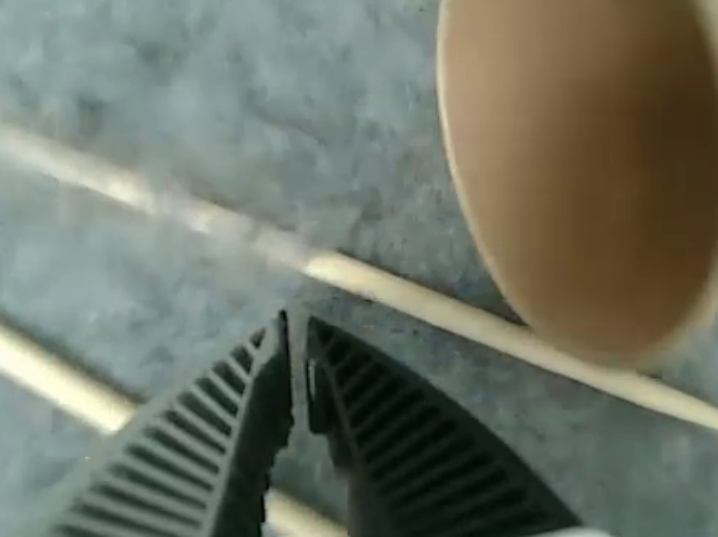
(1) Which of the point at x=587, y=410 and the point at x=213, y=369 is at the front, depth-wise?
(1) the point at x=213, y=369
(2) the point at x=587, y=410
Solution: 1
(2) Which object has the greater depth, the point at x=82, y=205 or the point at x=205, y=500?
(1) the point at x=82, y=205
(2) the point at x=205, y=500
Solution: 1
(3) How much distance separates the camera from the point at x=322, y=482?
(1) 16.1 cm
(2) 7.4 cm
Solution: 1
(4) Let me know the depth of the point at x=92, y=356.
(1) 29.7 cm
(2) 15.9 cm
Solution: 2
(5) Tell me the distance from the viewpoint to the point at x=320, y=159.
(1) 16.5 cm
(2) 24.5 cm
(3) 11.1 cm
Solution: 1
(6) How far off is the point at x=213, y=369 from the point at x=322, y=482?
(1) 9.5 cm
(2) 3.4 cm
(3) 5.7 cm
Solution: 3
